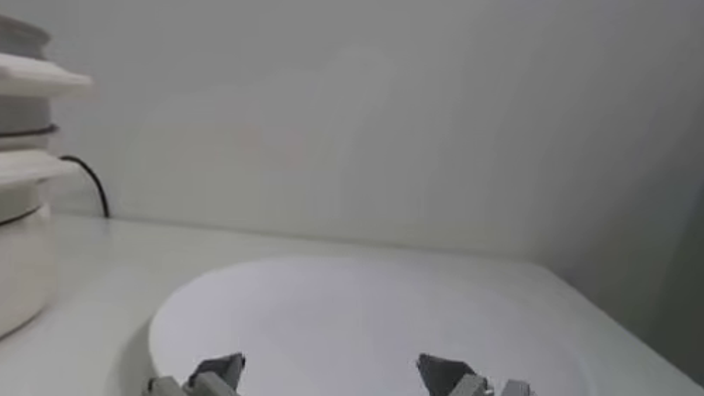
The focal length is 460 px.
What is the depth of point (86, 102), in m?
0.623
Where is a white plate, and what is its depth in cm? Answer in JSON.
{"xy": [331, 322], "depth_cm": 40.8}
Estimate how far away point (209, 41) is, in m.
0.590
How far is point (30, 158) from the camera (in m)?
0.305
